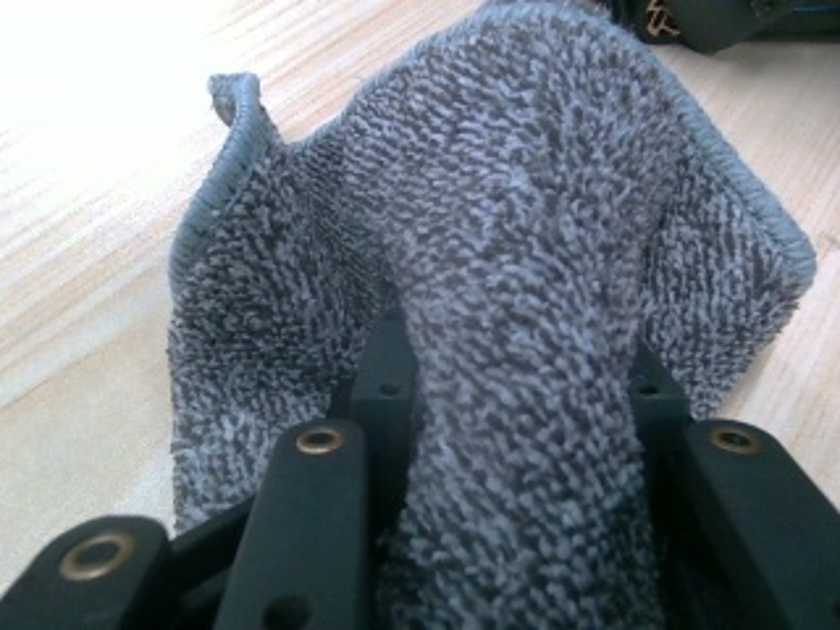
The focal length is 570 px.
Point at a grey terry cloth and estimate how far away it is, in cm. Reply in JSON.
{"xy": [523, 198], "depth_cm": 8.0}
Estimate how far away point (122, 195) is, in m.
0.132
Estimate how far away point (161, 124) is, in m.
0.144
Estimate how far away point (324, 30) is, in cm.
16.7
